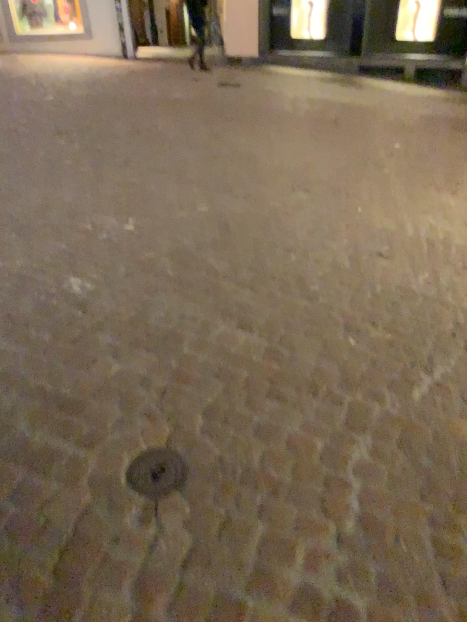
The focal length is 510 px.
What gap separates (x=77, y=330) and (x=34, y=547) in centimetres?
106

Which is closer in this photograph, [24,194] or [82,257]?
[82,257]

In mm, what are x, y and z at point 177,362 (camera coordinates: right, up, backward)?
(-225, -237, -2086)

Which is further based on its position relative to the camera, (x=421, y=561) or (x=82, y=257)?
(x=82, y=257)

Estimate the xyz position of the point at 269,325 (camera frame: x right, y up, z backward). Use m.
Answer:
(0.17, -0.10, -2.37)

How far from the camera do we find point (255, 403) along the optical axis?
74.5 inches

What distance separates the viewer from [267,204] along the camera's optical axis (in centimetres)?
396

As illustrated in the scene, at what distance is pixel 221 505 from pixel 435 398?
0.99 m

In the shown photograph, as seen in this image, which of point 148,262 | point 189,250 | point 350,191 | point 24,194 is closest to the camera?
point 148,262

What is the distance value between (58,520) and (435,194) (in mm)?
4158

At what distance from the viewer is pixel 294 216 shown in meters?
3.76

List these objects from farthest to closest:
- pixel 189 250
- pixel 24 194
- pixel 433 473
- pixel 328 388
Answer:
pixel 24 194 > pixel 189 250 > pixel 328 388 > pixel 433 473

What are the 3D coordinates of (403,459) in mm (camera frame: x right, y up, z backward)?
(568, -514, -1687)

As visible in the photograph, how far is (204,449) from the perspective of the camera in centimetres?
168

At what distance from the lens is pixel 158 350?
2.15 meters

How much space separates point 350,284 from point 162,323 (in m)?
1.10

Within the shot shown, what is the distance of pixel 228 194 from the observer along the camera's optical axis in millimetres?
4105

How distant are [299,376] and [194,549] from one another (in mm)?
864

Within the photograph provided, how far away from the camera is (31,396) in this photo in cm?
185

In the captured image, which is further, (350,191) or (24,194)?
(350,191)

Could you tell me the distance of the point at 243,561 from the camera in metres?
1.33

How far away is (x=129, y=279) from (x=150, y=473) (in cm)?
133

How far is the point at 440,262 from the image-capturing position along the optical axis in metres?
3.19
